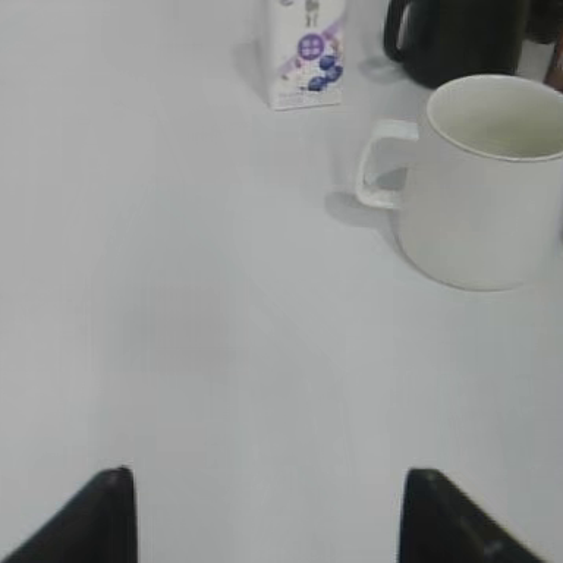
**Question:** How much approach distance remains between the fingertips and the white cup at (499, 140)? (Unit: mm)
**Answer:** 331mm

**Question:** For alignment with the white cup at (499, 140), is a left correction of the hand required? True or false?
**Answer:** false

